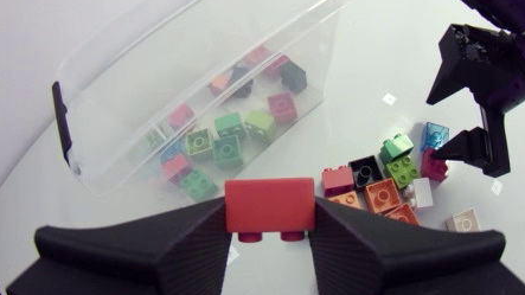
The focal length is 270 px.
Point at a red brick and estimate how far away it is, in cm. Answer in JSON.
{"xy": [270, 204], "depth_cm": 9.6}
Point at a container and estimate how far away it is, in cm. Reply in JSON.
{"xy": [139, 68], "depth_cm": 29.5}
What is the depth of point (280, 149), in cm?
33.0
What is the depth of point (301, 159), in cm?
31.9
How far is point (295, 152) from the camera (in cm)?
32.4
